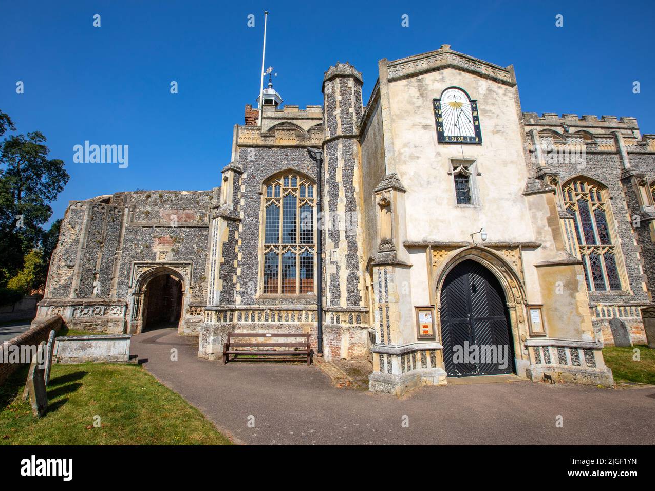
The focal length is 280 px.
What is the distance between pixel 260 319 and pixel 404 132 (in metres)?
8.59

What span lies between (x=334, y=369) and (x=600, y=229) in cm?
1468

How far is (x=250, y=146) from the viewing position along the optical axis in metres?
12.9

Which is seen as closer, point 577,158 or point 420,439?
point 420,439

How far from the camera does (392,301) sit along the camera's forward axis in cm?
713

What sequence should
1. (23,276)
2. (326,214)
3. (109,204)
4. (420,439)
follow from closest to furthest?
(420,439), (326,214), (109,204), (23,276)

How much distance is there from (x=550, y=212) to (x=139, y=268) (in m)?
20.2

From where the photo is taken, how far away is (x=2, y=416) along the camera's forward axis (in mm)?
4914

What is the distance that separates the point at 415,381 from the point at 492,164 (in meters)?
6.97

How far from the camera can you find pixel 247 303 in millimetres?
11529

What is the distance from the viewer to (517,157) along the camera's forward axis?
29.9 ft

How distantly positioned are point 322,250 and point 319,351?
395 centimetres

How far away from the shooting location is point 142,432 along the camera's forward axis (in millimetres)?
4489

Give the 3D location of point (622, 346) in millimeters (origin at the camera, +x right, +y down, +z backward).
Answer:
(12310, 4237, -11792)

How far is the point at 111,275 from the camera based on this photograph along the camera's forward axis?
16945 millimetres

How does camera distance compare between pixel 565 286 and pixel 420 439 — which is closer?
pixel 420 439

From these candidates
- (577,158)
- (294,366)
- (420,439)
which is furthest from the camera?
(577,158)

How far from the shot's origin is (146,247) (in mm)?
17594

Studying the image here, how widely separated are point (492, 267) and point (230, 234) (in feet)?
31.4

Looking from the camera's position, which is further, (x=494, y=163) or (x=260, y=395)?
(x=494, y=163)

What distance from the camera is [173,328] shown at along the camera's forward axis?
19.2m

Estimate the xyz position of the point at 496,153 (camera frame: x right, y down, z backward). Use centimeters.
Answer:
(540, -294, -908)

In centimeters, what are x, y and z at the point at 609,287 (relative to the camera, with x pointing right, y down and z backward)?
(1306, 197, -1311)
